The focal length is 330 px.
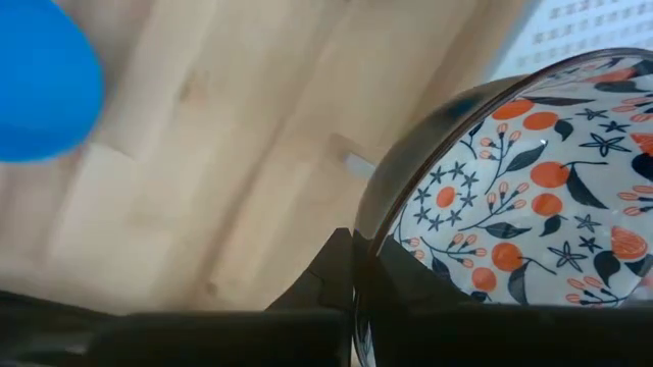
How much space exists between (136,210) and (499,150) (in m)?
0.304

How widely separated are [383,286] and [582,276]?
5.07 inches

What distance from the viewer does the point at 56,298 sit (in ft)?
1.041

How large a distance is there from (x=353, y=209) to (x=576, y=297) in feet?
0.764

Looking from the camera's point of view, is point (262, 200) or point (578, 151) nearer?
point (578, 151)

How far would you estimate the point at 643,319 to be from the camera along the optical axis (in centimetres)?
3.5

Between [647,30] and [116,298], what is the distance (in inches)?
19.39

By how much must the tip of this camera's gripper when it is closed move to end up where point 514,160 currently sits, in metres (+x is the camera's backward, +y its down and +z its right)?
(-0.032, -0.030, 0.072)

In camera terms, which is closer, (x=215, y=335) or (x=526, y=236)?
(x=215, y=335)

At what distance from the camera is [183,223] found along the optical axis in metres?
0.324

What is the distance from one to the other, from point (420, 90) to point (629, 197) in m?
0.227

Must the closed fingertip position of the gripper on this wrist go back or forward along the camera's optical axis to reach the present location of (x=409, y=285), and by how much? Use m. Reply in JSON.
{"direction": "back", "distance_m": 0.043}

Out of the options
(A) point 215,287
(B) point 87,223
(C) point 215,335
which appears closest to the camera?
(C) point 215,335

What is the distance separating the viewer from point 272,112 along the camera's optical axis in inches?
12.17

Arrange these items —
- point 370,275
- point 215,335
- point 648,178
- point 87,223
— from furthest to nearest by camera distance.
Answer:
1. point 87,223
2. point 648,178
3. point 370,275
4. point 215,335

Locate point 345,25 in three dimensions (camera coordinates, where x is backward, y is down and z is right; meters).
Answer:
(-0.300, -0.146, 0.020)

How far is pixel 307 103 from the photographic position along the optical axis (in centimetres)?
31.5

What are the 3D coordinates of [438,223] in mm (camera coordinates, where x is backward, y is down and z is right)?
(-143, 16, 50)

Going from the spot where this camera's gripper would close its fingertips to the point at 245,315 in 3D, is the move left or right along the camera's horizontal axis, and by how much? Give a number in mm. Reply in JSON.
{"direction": "left", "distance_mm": 19}

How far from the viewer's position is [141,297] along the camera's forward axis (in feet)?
1.109

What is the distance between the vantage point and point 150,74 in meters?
0.274

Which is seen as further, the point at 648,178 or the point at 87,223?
the point at 87,223

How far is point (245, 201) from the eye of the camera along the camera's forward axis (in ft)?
1.087

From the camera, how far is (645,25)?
0.719 feet

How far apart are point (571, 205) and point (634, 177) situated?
24mm

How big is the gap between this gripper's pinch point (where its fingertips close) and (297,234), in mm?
254

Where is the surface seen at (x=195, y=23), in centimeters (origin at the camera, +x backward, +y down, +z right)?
(-27.0, -13.4, -10.5)
